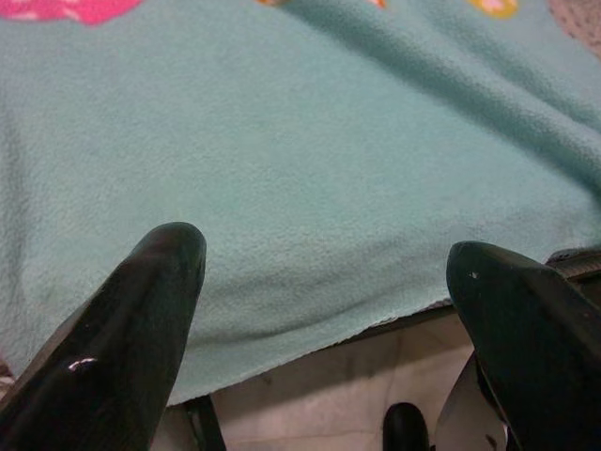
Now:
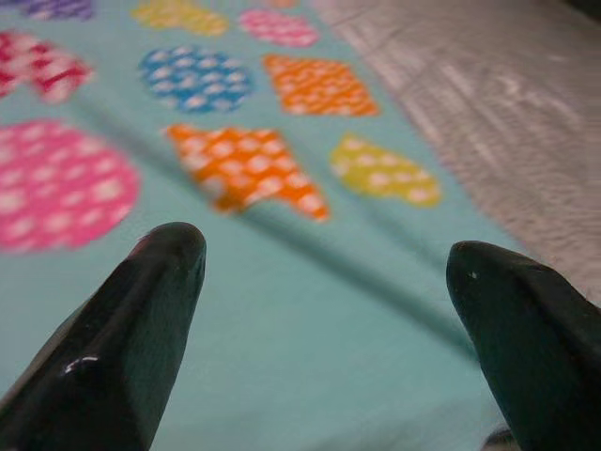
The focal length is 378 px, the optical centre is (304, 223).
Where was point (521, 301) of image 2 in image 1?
on the gripper
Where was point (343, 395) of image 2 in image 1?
[410, 195]
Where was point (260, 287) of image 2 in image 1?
[313, 81]
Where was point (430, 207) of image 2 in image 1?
[504, 17]
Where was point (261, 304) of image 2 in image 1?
[315, 99]
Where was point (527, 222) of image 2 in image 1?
out of view
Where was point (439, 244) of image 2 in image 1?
[513, 57]
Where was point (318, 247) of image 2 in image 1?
[378, 44]
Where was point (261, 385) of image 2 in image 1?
[321, 179]
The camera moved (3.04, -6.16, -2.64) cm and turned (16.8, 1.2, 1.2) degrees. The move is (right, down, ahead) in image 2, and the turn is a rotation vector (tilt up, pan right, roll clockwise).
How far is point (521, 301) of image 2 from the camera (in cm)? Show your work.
Same point in image 1: it moves with the camera, so can't triangulate
Depth by eye: about 7.0 cm
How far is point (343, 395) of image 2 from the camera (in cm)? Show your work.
Same point in image 1: (410, 195)
Lens distortion: small
Without the rotation = (410, 195) rotated by (-16.8, -1.2, -1.2) degrees = (404, 305)
Disparity in y = 305 - 395 = -90 px
Pixels from centre = 305 - 223 = 82 px
Depth = (focal length * move down - pixels from centre * move ahead) / disparity = (378 * (-6.16) - 82 * (-2.64)) / (-90) = (-2328.48 - (-216.48)) / (-90) = -2112 / (-90) = 23.5 cm
